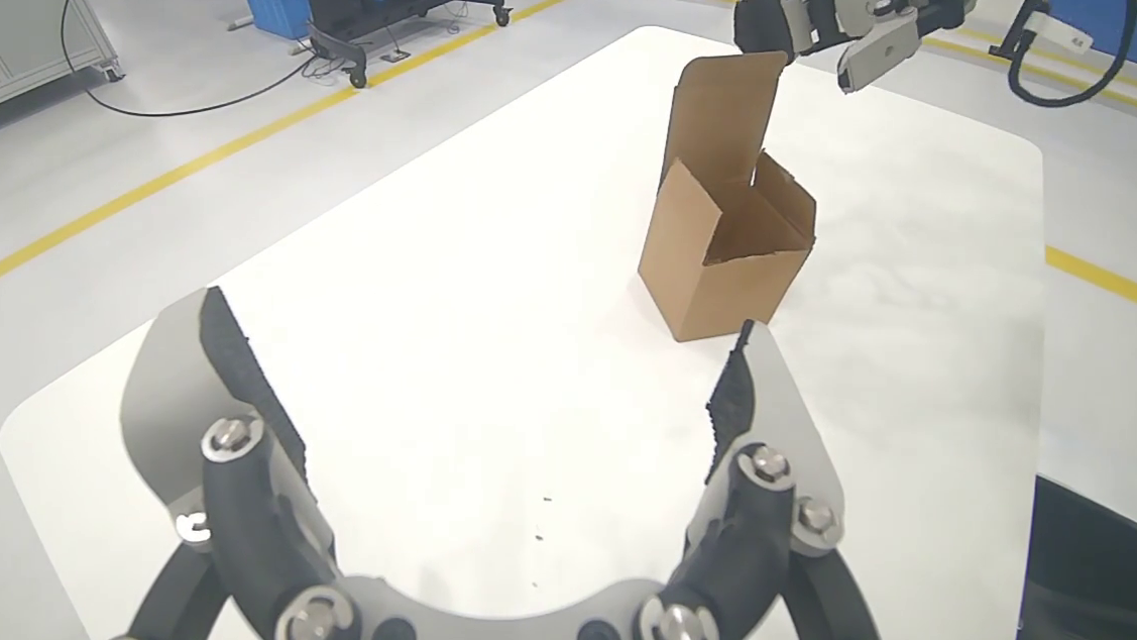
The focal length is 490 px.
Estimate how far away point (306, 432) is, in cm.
32.8
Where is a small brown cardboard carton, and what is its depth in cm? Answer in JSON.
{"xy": [733, 226], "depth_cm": 38.9}
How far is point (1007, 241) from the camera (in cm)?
44.8
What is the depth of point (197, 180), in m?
1.715
